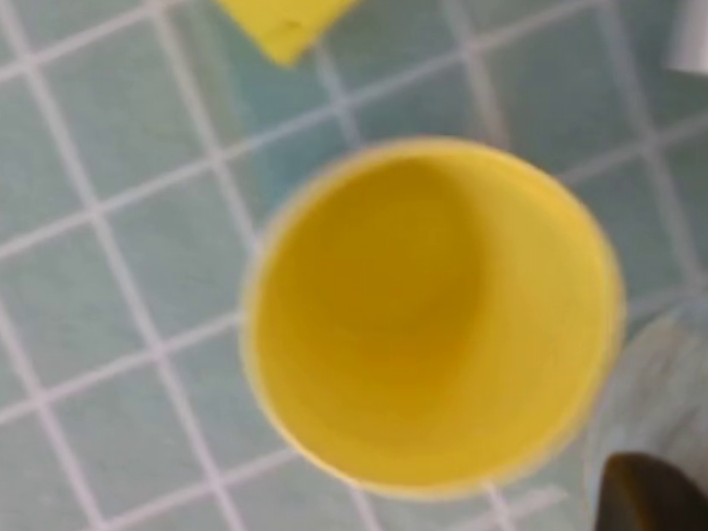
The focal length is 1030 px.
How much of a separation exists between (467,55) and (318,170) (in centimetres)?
5.3

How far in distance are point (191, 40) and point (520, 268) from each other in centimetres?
11.1

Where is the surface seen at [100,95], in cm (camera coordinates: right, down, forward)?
(-7.2, -4.9, 28.9)

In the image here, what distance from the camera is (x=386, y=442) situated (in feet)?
0.757

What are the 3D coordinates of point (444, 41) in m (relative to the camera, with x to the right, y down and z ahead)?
(0.026, -0.064, 0.296)

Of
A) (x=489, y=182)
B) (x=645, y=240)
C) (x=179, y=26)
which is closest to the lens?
(x=489, y=182)

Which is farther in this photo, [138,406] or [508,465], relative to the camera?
[138,406]

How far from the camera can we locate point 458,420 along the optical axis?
243 mm

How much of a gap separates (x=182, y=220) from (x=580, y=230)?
12.7 centimetres

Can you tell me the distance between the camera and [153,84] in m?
0.290

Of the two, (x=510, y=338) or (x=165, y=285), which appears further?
(x=165, y=285)

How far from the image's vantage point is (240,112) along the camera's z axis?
0.965 ft

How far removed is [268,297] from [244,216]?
80 mm

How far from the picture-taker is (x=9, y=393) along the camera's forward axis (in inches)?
12.00

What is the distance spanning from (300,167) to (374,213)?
27 mm

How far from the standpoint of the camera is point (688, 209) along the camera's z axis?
0.315 meters

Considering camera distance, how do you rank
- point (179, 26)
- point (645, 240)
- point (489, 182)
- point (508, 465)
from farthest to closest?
point (645, 240) > point (179, 26) > point (489, 182) > point (508, 465)

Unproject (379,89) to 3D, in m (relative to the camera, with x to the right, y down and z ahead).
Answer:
(0.007, -0.051, 0.297)

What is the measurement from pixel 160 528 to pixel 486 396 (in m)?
0.126

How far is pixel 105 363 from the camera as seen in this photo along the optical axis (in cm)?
30.6

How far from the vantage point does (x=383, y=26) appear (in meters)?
0.294

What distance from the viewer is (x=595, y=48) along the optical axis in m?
0.301

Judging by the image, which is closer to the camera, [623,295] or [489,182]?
[489,182]
